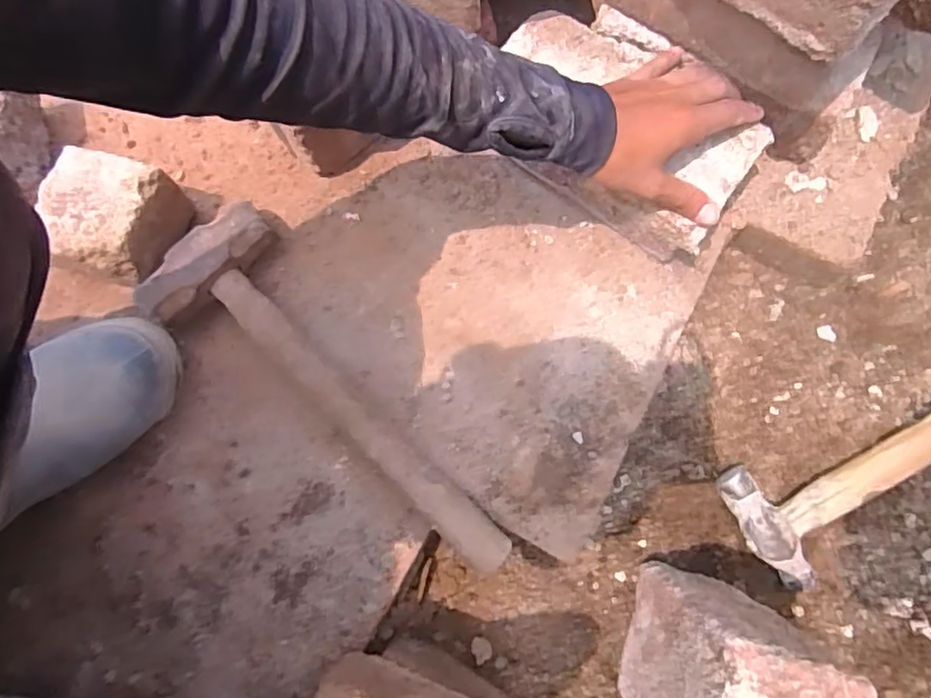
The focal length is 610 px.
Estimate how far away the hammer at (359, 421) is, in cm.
47.5
